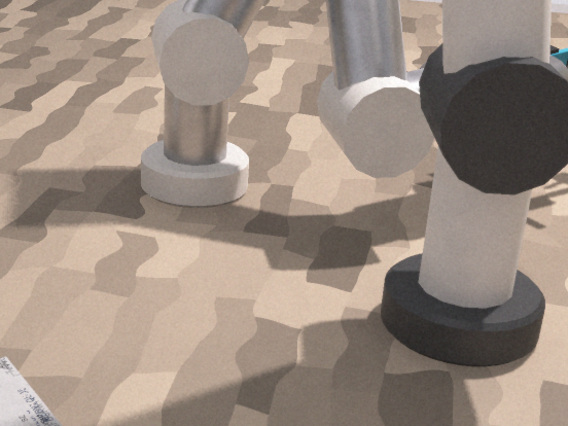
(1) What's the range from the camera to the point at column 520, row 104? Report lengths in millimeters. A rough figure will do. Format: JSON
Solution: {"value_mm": 597}
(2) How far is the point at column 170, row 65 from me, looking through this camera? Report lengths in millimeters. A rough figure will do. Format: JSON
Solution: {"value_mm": 821}
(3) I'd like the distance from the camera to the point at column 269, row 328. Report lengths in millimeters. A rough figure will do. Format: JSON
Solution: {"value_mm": 694}
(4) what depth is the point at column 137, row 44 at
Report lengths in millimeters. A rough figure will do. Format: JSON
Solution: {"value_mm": 1384}
